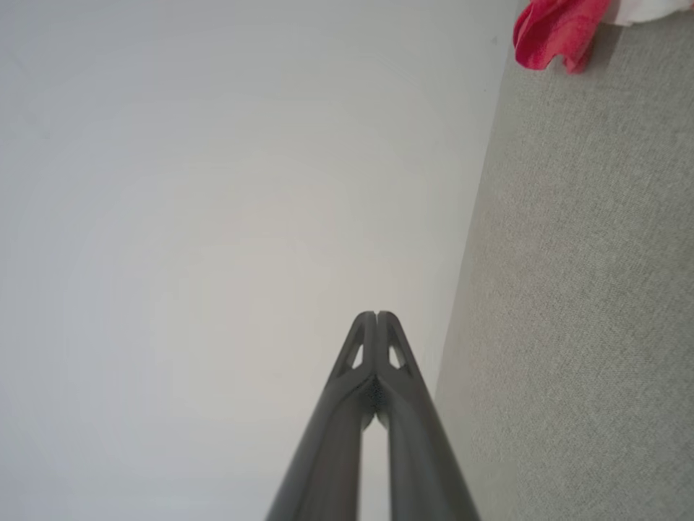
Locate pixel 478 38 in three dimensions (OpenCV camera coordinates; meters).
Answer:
(0.183, -0.310, 0.503)

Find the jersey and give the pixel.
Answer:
(555, 33)

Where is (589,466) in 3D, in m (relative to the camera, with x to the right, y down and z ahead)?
(0.125, 0.106, 0.165)

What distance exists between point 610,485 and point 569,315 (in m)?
0.087

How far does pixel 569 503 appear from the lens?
17.8 centimetres

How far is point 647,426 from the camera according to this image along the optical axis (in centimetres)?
13.4

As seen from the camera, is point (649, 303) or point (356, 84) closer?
point (649, 303)

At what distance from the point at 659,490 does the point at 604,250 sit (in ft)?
0.354

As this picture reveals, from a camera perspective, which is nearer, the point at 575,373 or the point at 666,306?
the point at 666,306

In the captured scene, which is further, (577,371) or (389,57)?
(389,57)

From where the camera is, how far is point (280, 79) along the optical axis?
20.32 inches

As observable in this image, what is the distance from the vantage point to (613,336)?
0.511ft

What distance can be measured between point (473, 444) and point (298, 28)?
556 mm

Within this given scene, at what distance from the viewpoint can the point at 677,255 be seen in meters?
0.128

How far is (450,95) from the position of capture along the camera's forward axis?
1.718 ft

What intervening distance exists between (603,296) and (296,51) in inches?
19.71

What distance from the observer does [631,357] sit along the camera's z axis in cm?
14.5

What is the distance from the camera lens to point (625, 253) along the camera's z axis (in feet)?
0.502
